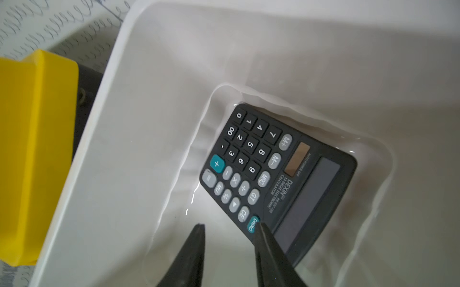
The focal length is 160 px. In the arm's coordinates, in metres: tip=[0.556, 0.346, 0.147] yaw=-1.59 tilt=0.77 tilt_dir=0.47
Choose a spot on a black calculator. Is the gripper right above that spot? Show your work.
Black calculator: at (271, 179)
Spot straight below the gripper: (258, 209)
Error right in the image ~ 0.013 m
Error up in the image ~ 0.027 m
Image right, in the arm's axes = (cos(yaw), sin(yaw)) = (cos(-1.59), sin(-1.59)) = (-0.019, -1.000)
Image up, in the arm's axes = (-sin(yaw), cos(yaw)) = (1.000, -0.019)
Move = error right * image right + error up * image up = 0.013 * (-0.019, -1.000) + 0.027 * (1.000, -0.019) = (0.027, -0.014) m
New position = tip + move = (0.556, 0.346) + (0.027, -0.014) = (0.583, 0.332) m
Distance to move = sqrt(0.027**2 + (-0.014)**2) = 0.030 m
Lined up (within 0.02 m)? 0.030 >= 0.02, so no
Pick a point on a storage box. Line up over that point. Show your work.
Storage box: at (139, 129)
Spot straight below the gripper: (258, 209)
Error right in the image ~ -0.080 m
Error up in the image ~ 0.064 m
Image right, in the arm's axes = (cos(yaw), sin(yaw)) = (cos(-1.59), sin(-1.59)) = (-0.019, -1.000)
Image up, in the arm's axes = (-sin(yaw), cos(yaw)) = (1.000, -0.019)
Move = error right * image right + error up * image up = -0.080 * (-0.019, -1.000) + 0.064 * (1.000, -0.019) = (0.066, 0.079) m
New position = tip + move = (0.556, 0.346) + (0.066, 0.079) = (0.622, 0.425) m
Distance to move = sqrt(0.066**2 + 0.079**2) = 0.103 m
Lined up before the move (within 0.02 m)? 0.103 >= 0.02, so no
